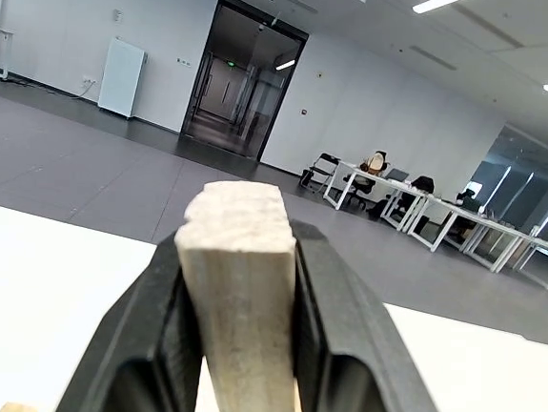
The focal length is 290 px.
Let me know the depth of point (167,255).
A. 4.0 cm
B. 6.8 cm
B
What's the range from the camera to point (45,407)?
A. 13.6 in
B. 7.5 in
B
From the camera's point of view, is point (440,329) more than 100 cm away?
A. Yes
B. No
B
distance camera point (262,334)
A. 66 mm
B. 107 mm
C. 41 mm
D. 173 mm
A
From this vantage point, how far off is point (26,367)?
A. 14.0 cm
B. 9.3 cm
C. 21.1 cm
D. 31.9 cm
C
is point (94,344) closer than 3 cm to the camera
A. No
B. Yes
A
